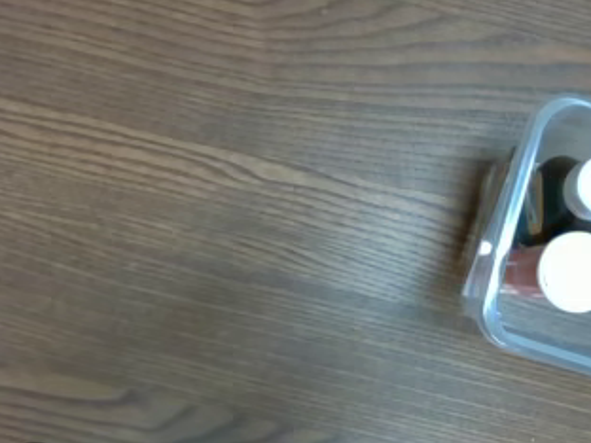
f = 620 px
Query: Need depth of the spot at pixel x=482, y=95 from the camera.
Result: 40.3 cm
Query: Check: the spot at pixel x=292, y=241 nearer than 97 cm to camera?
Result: Yes
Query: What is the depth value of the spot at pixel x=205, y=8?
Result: 41.4 cm
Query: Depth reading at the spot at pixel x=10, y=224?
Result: 40.5 cm
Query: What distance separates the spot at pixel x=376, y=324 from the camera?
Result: 39.1 cm
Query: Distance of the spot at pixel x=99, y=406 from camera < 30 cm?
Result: No
